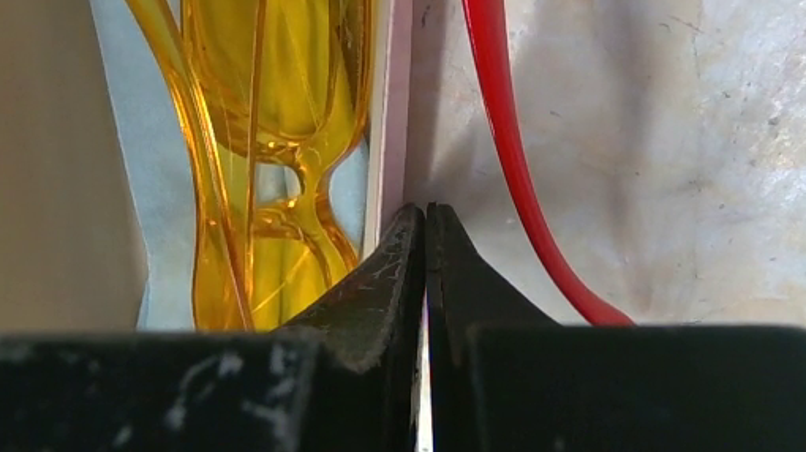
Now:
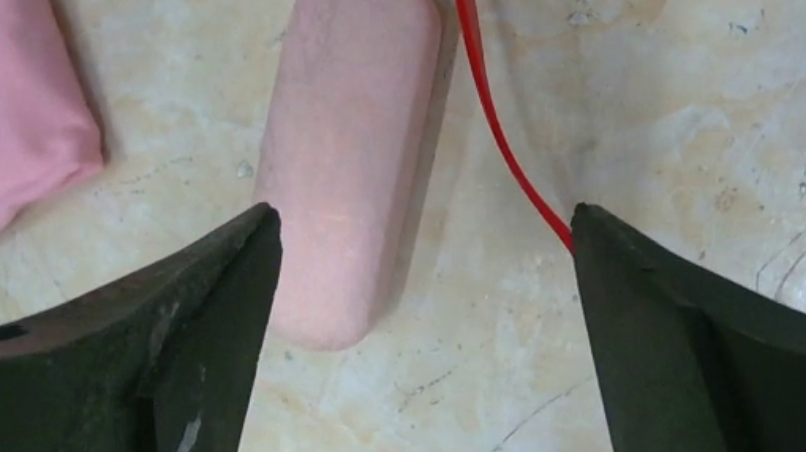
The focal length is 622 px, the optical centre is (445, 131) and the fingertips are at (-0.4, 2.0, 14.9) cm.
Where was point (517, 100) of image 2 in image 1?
[558, 85]
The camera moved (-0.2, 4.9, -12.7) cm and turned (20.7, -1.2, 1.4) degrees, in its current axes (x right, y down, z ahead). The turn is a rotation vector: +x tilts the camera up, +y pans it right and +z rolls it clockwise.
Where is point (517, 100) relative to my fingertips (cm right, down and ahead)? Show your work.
Match in image 1: (558, 85)
Lens distortion: small
Corrected for the turn = (558, 85) rotated by (-20.7, 1.2, -1.4) degrees = (578, 312)
Parallax in y = 312 - 100 = 212 px
Pixels from centre = 312 - 131 = 181 px
Depth = (focal length * move down - pixels from centre * move ahead) / parallax = (622 * 4.9 - 181 * (-12.7)) / 212 = (3047.8 - (-2298.7)) / 212 = 5346.5 / 212 = 25.2 cm
Right of the camera = (x - centre x) * depth / focal length = (517 - 445) * 25.2 / 622 = 2.9 cm
Down from the camera = (y - centre y) * depth / focal length = (100 - 131) * 25.2 / 622 = -1.3 cm
From the fingertips = (right, down, depth) - fingertips = (2.9, -1.3, 25.2) - (-0.4, 2.0, 14.9) = (3.3, -3.3, 10.3) cm
Between the fingers? no
